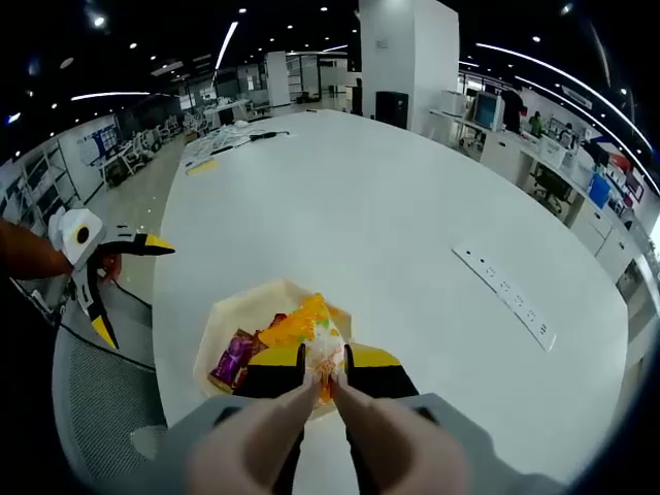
**Question:** is the point at x=422, y=302 closer than 20 cm to the camera
**Answer:** no

**Question:** Estimate depth: the point at x=495, y=300. Reply in plain English.
**Answer:** The distance from the camera to the point at x=495, y=300 comes out to 28.9 cm.

**Question:** What's the camera's distance to the power strip near x=505, y=297? Reply in plain English.
**Answer:** Seen from the camera, the power strip near x=505, y=297 lies at a depth of 28.7 cm.

